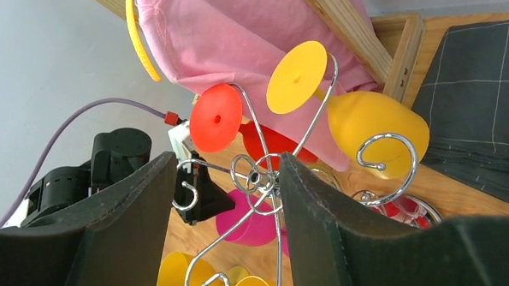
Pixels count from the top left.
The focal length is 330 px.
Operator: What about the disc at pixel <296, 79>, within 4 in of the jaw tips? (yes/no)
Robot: no
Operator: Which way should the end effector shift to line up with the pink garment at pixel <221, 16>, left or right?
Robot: left
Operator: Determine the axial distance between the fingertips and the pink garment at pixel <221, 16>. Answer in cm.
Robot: 23.4 cm
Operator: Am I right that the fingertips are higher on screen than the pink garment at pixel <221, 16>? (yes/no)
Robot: no
